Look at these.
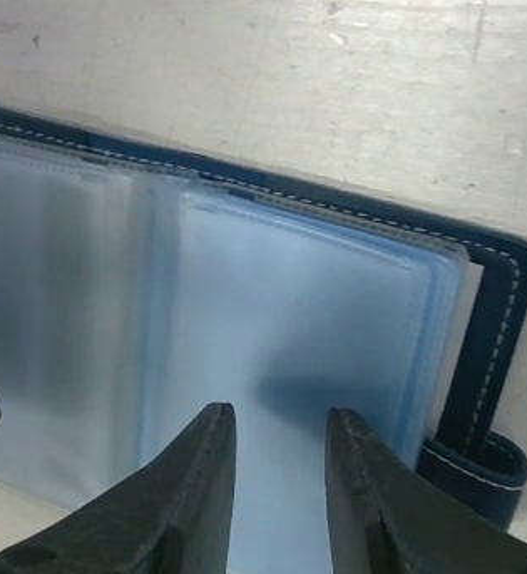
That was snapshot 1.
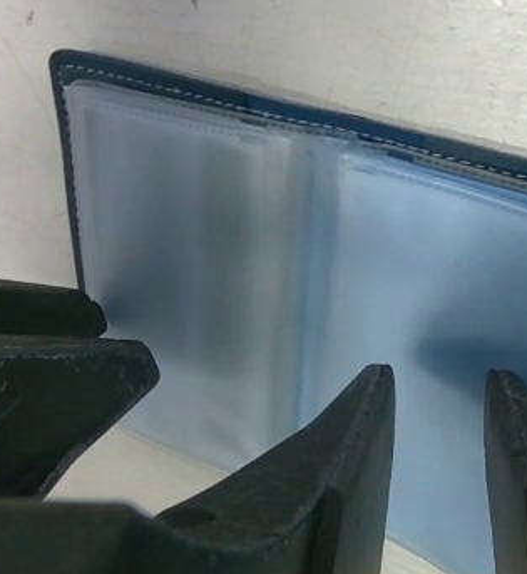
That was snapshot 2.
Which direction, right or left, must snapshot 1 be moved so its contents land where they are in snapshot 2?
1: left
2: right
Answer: 2
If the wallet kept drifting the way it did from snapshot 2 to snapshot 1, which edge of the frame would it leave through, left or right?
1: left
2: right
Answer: 1
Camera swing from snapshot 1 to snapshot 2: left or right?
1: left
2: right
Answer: 1
